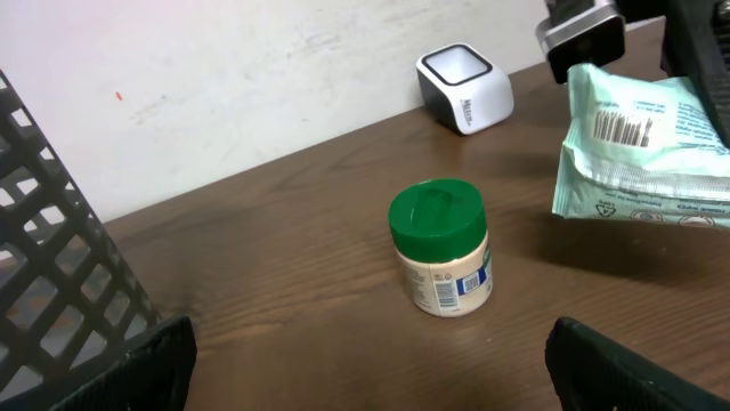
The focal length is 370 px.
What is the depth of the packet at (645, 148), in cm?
18.5
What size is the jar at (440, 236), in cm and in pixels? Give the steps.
Actual size ≈ 10.1 cm
Edges: (430, 180), (455, 316)
Size in the image = sqrt((455 - 430)^2 + (316 - 180)^2) = 138 px
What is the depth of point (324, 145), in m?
0.60
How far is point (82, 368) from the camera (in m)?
0.07
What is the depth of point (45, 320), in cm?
18.3
